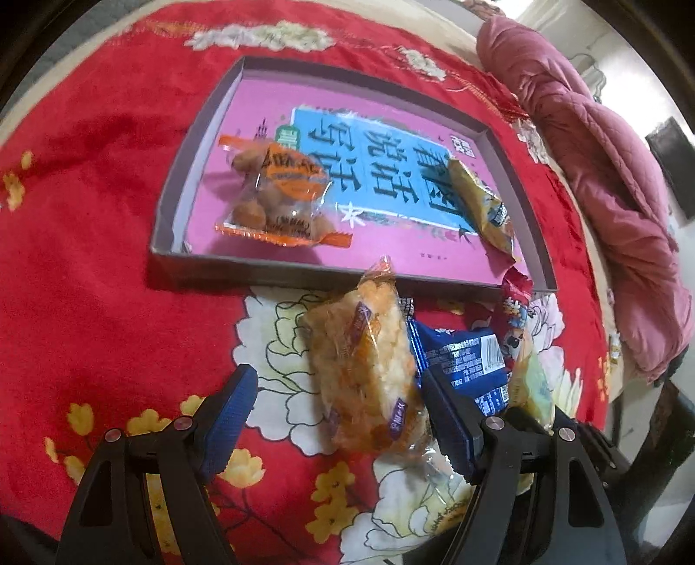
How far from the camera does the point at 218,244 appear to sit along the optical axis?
13.7cm

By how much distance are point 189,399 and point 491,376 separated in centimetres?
16.1

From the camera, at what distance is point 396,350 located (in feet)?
0.37

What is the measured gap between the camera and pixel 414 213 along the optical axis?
0.19m

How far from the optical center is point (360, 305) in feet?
0.37

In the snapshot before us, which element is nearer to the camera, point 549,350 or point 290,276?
point 290,276

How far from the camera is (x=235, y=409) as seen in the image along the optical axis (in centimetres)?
8.8

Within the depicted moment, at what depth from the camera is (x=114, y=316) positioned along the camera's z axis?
0.10 m

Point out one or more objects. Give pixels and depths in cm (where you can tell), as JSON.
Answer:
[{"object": "red floral blanket", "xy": [87, 260]}, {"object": "shallow box", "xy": [173, 183], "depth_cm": 11.4}, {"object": "orange-wrapped snack", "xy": [278, 196], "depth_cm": 11.8}, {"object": "gold packet", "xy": [482, 205], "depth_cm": 19.9}, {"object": "rice-cracker packet", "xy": [365, 369], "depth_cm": 10.7}, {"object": "blue packet", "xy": [460, 361], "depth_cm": 12.3}]

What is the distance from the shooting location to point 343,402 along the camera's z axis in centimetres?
11.6

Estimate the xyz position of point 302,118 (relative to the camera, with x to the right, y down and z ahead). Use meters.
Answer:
(-0.034, -0.153, 0.191)

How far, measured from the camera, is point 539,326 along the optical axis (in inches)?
8.17

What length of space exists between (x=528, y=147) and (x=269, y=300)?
1.732 feet

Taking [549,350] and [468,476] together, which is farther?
[549,350]

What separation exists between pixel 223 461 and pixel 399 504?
112mm

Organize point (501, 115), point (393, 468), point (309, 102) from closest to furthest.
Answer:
point (393, 468) → point (309, 102) → point (501, 115)

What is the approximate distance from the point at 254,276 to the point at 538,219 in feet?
1.11

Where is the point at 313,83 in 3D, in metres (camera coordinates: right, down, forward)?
(-0.029, -0.218, 0.207)
